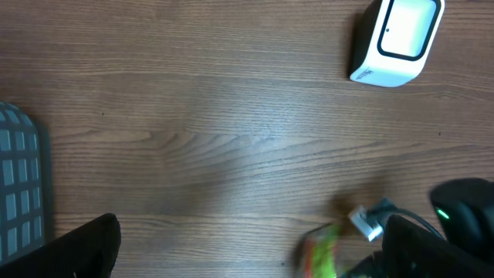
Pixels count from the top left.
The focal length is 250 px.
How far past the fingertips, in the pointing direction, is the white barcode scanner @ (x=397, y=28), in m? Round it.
0.30 meters.
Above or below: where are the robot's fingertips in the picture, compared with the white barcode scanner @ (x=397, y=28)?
Below.
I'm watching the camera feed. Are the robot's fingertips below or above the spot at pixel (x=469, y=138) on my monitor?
Below.
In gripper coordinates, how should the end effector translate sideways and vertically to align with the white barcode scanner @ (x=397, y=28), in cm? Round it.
20 centimeters right and 6 centimeters up.
